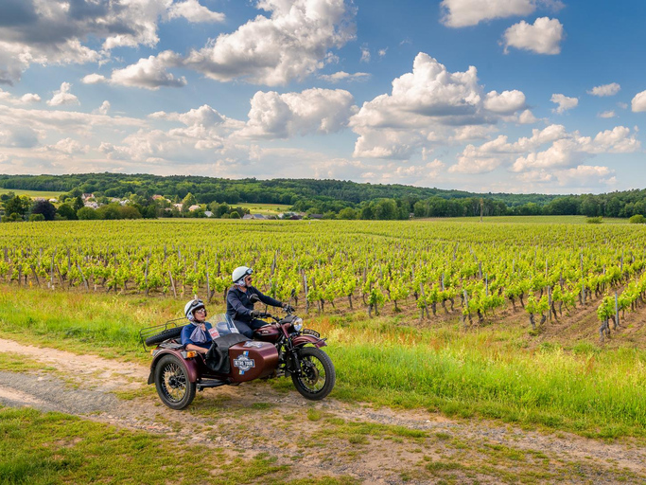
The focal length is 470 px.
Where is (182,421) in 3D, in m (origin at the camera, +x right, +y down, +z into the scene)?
(-1.87, 2.36, 6.27)

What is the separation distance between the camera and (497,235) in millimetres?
56783

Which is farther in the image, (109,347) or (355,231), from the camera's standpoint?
(355,231)

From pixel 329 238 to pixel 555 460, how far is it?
4613 cm

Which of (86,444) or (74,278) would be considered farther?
(74,278)

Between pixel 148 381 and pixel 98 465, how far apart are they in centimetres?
214

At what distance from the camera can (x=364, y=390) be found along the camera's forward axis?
23.4 ft

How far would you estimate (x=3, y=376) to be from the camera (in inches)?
318

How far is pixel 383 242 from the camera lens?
48.0 metres

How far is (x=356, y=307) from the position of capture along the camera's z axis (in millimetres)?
20419

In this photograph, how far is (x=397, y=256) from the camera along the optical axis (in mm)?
33142

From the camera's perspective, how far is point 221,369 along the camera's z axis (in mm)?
6889

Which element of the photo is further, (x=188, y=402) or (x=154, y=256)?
(x=154, y=256)

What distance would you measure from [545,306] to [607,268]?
10159mm

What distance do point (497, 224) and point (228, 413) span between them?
75535 mm

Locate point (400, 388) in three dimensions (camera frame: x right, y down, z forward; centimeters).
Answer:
(120, 226, 734)

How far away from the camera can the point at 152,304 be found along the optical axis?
65.2 feet

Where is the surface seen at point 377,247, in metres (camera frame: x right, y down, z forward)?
(4.89, 0.48, 42.36)

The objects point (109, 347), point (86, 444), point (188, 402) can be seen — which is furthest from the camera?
point (109, 347)

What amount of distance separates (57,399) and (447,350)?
6880mm

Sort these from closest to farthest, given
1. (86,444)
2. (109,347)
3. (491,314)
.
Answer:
(86,444), (109,347), (491,314)

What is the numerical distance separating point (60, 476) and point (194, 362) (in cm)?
231

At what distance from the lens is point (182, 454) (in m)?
5.29
